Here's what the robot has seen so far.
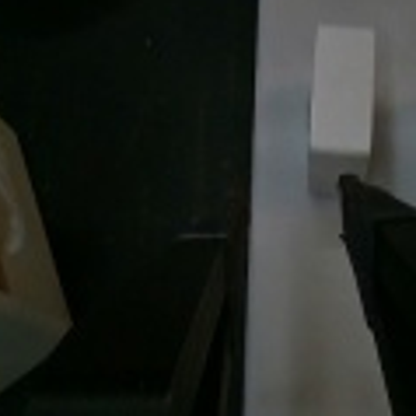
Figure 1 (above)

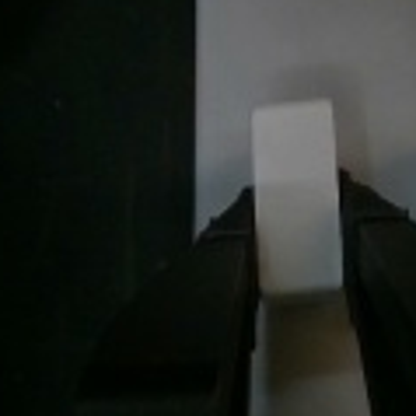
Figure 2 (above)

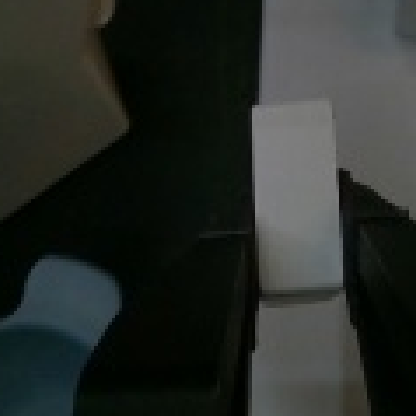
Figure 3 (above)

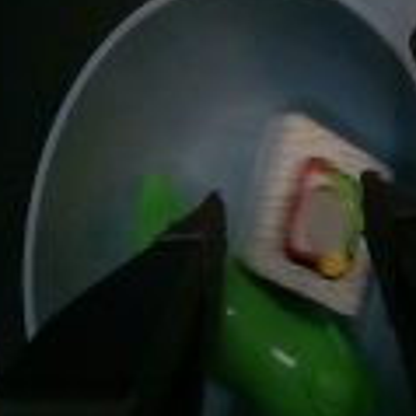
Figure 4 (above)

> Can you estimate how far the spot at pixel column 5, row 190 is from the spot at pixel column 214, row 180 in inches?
3.1 inches
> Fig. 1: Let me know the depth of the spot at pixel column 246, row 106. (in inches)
8.8 inches
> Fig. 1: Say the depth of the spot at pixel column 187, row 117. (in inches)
9.0 inches
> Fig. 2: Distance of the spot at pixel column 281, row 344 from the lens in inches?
6.1 inches
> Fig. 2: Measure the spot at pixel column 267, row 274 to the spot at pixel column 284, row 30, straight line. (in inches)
2.6 inches
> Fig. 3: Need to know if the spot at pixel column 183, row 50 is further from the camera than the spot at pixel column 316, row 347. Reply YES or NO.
YES
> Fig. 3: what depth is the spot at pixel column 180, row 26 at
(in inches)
11.1 inches
